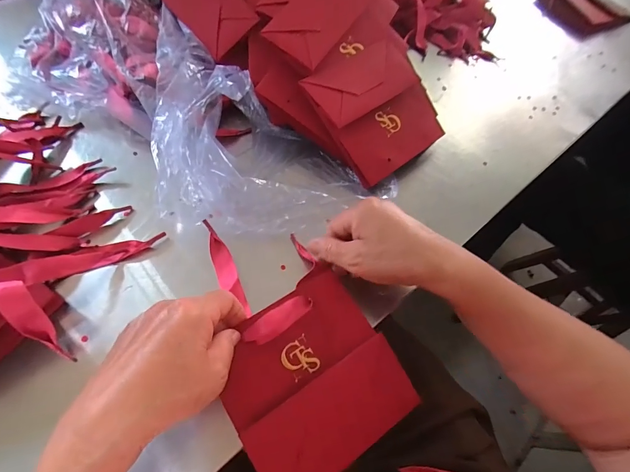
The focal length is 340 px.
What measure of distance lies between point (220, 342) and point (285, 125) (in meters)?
0.275

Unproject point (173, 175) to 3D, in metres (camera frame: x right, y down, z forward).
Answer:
(-0.143, -0.062, 0.344)

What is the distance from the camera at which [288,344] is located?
29.0 centimetres

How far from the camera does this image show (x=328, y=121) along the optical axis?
37.3 cm

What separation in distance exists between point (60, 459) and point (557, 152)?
0.585 meters

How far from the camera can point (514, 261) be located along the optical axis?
1260mm

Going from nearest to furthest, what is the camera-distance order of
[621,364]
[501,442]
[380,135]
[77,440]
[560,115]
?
[77,440] < [621,364] < [380,135] < [560,115] < [501,442]

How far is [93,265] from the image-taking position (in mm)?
317

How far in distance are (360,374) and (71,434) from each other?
0.200 metres

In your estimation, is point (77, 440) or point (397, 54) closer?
point (77, 440)

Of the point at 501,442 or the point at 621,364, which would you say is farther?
the point at 501,442

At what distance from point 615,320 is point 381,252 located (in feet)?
2.663

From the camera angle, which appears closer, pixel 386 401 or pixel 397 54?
pixel 386 401

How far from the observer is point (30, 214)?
1.070ft

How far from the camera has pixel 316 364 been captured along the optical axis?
0.951 ft

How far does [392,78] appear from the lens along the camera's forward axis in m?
0.411

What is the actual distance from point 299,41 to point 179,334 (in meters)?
0.326

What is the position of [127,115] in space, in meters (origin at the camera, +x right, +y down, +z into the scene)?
(-0.217, -0.140, 0.393)

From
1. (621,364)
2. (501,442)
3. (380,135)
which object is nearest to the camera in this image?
(621,364)

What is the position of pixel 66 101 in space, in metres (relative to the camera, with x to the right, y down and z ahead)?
(-0.291, -0.158, 0.397)

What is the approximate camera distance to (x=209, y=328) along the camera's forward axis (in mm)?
231

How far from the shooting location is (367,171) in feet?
1.245

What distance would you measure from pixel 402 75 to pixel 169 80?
0.274m
